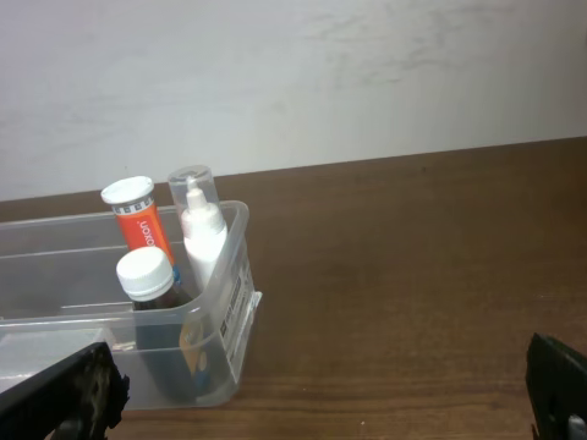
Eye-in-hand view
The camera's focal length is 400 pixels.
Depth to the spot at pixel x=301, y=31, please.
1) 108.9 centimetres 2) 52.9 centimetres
2)
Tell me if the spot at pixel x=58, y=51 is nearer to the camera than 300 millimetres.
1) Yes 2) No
2)
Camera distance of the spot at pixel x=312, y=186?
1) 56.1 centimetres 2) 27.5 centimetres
1)
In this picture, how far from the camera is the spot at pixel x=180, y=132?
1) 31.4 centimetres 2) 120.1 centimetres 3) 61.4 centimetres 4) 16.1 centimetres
3)
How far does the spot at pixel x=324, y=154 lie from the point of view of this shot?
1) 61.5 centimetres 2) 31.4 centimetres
1)
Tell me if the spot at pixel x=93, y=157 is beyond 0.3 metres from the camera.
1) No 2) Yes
2)
